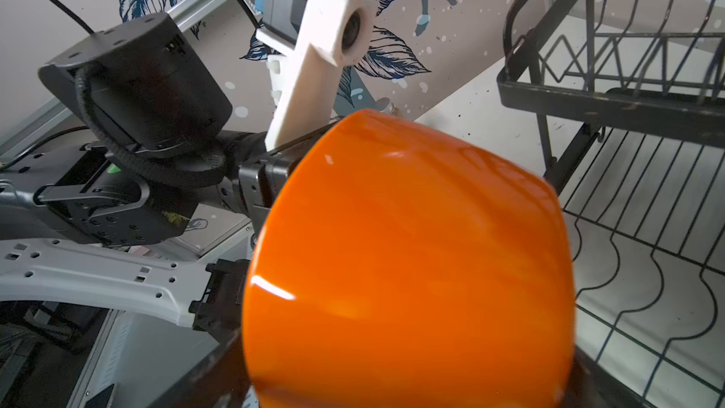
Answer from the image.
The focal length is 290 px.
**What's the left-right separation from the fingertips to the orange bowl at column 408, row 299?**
Right 4 mm.

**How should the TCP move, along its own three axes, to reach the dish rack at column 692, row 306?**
Right 262 mm, then down 120 mm, then forward 112 mm.

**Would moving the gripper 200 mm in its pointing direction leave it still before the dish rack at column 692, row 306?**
No.

